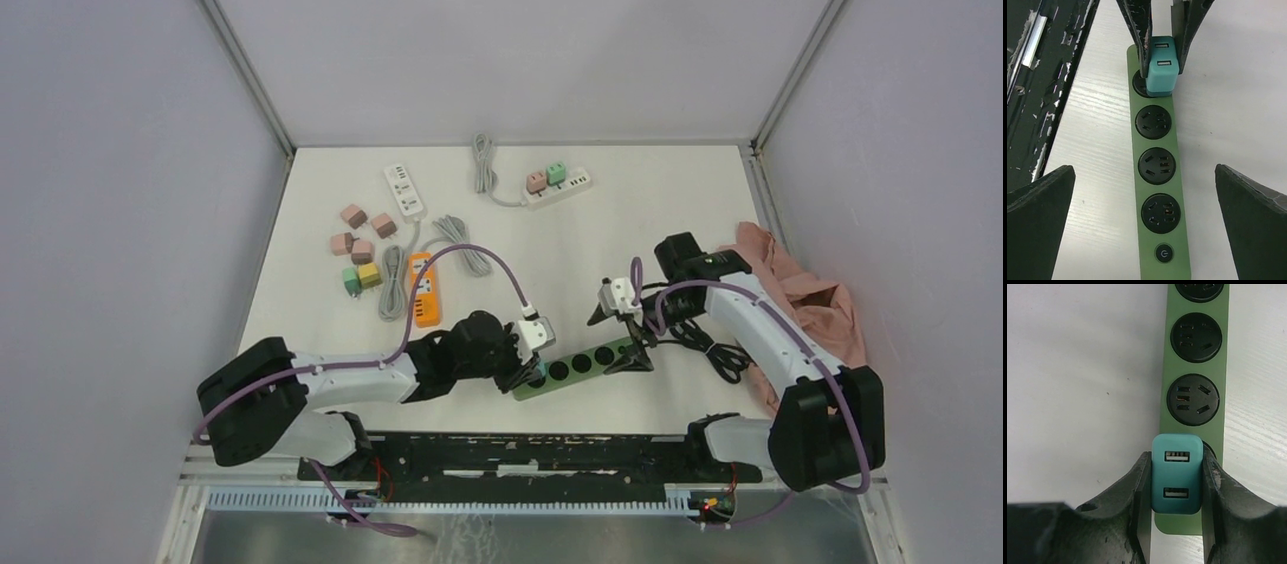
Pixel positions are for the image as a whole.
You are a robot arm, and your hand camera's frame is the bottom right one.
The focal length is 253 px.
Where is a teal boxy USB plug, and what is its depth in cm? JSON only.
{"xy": [1177, 485], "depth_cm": 12.3}
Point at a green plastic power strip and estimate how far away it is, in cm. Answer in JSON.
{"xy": [1197, 370], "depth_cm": 17.6}
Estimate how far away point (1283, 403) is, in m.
0.214
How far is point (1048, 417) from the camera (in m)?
0.202
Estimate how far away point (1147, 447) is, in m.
0.203
